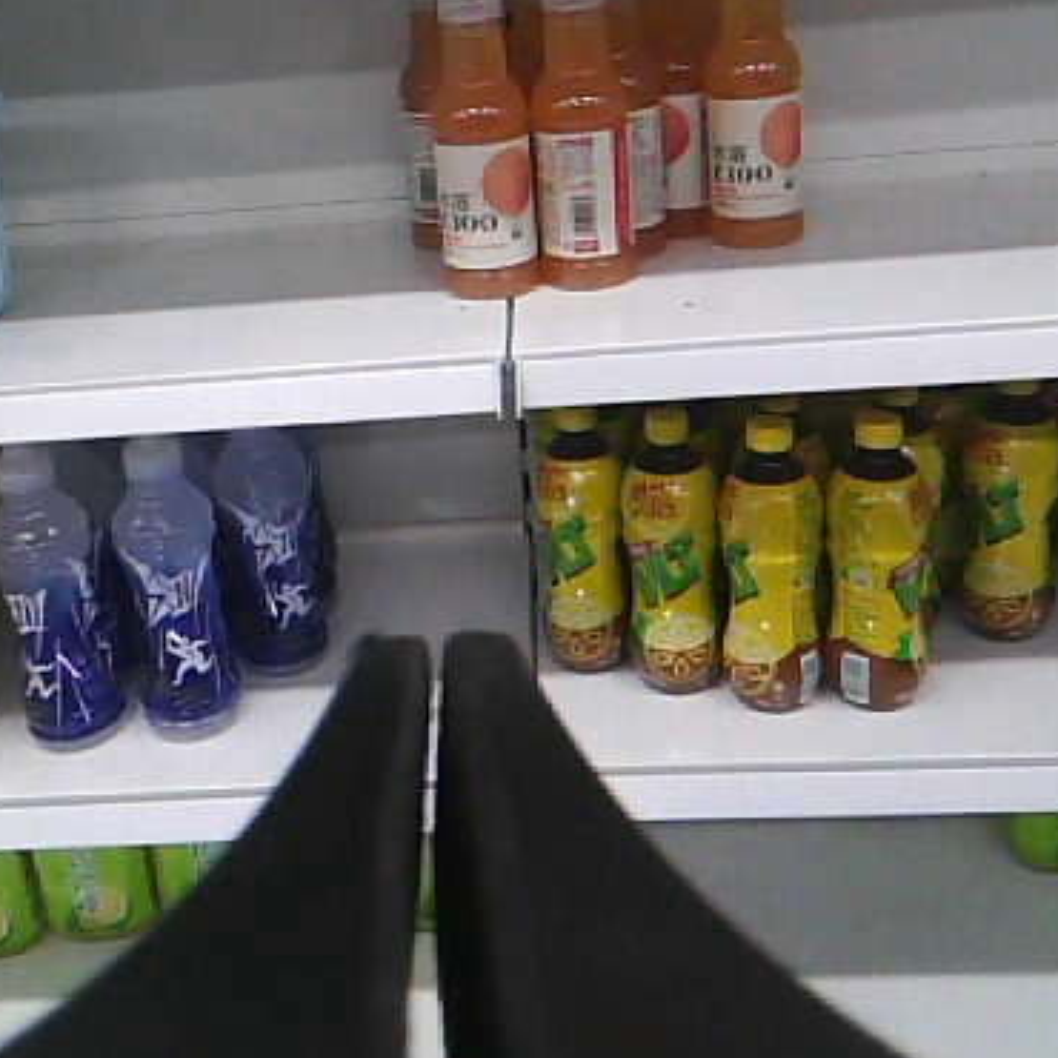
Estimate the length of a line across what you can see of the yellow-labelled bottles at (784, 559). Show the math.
True size ≈ 6.2 cm
Endpoints: (724, 559), (819, 559)
Size in pixels = 819 - 724 = 95 px
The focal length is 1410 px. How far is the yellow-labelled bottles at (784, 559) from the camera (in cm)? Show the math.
Depth = focal length · true size / size in pixels = 1410 · 6.2 / 95 = 92.0 cm
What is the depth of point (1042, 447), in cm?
98.0
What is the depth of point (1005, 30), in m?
1.087
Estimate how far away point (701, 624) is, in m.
0.990
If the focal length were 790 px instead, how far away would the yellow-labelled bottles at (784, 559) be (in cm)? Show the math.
Depth = focal length · true size / size in pixels = 790 · 6.2 / 95 = 51.6 cm
